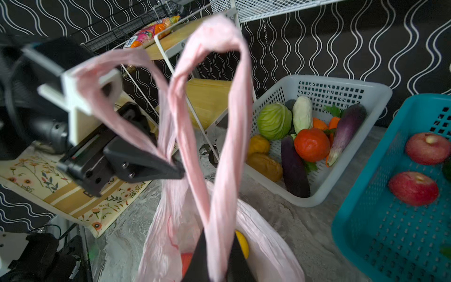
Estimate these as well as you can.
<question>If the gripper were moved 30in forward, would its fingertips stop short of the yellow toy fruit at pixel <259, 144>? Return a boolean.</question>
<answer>False</answer>
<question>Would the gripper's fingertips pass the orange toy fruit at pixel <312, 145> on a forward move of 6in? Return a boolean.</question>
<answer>False</answer>
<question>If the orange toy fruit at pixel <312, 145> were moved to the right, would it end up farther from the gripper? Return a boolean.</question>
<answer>True</answer>
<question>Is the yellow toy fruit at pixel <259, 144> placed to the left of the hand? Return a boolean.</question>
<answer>False</answer>
